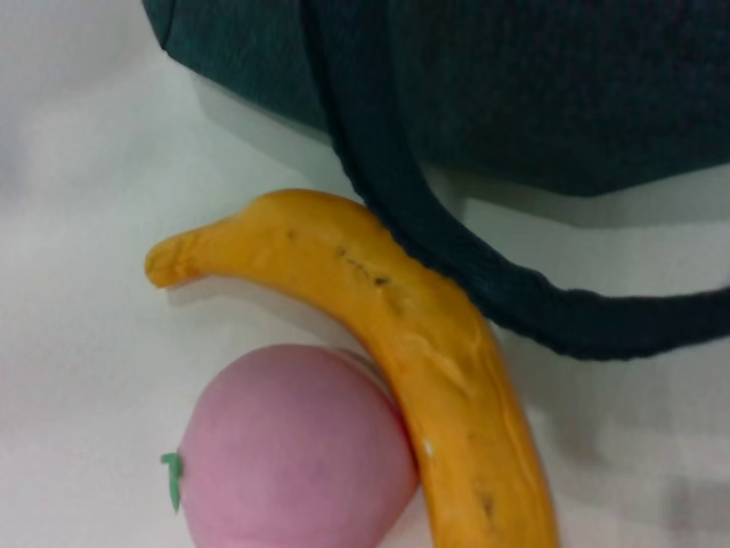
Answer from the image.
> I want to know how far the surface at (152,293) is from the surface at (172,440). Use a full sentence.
The real-world distance between the surface at (152,293) and the surface at (172,440) is approximately 2.1in.
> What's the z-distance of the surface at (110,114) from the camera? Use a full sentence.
In this image, the depth of the surface at (110,114) is roughly 10.1in.
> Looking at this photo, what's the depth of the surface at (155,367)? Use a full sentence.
Measured from the camera, the surface at (155,367) is 9.7in away.
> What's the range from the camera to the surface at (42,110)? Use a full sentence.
The surface at (42,110) sits 10.1in from the camera.
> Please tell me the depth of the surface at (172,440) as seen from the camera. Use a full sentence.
From the lens, the surface at (172,440) is about 9.7in away.
